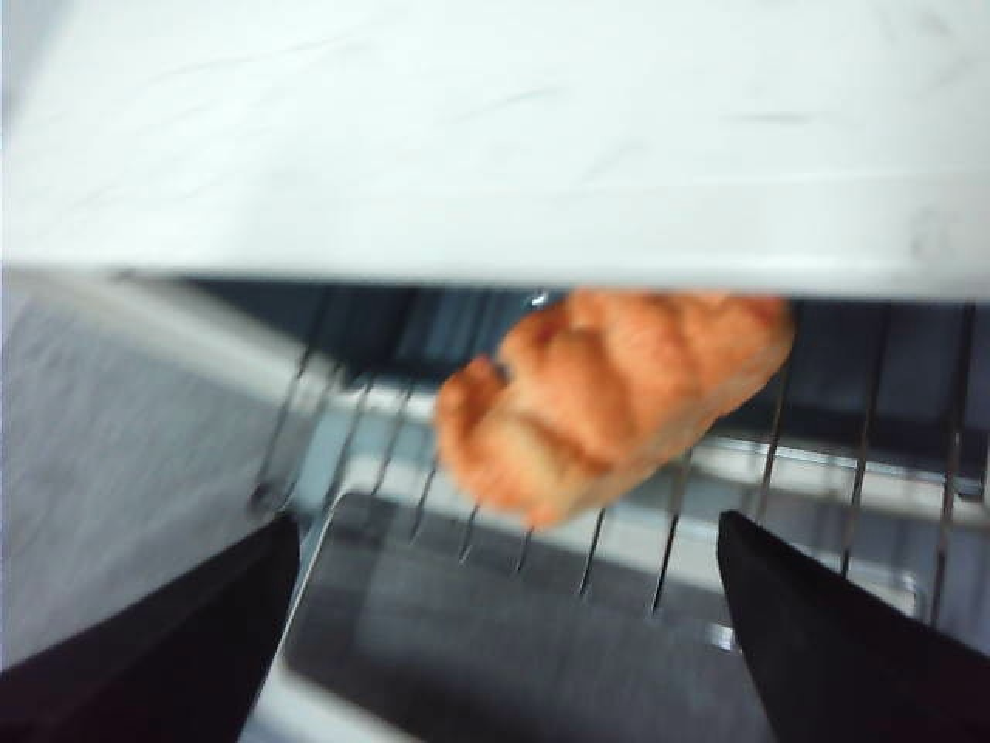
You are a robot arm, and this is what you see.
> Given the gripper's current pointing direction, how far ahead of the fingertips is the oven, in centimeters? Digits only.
1.4
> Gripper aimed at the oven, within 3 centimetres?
No
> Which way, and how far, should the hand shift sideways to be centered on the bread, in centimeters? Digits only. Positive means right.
2.6
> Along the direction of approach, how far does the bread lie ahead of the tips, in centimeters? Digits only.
6.2
